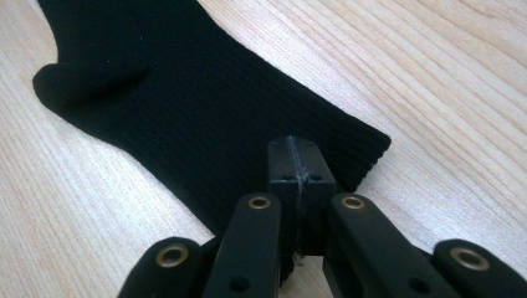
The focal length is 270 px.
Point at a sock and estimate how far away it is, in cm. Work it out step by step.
Pixel: (154, 82)
Opposite edges: (147, 168), (235, 42)
Size in pixels = sqrt((235 - 147)^2 + (168 - 42)^2) = 154 px
Real size: about 7.7 cm
Depth = focal length * real size / size in pixels = 270 * 7.7 / 154 = 13.5 cm
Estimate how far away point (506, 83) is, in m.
0.12
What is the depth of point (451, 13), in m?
0.14
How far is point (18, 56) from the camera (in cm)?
14.6
